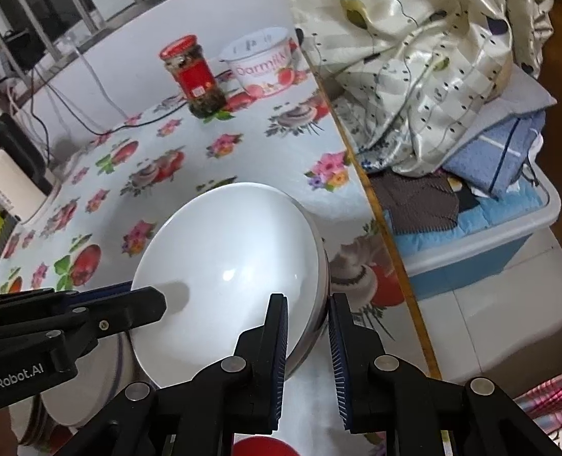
Prompt: Need to know the nearer one: pixel (492,98) or pixel (299,159).
Response: Pixel (299,159)

Prompt: Estimate the distance from the camera to pixel (120,76). Measure in mm.
Response: 653 millimeters

Prompt: Give me the depth of pixel (182,64). Measure in mm.
Response: 413 millimeters

Prompt: For this photo, is pixel (231,227) or pixel (385,295) closer to the camera?
Response: Pixel (231,227)

Prompt: Checking: how far is pixel (161,223) from my camera right now in mm?
Response: 363 millimeters

Prompt: how far away is pixel (120,76) from pixel (492,98)
Measure in mm.
Response: 847 millimeters

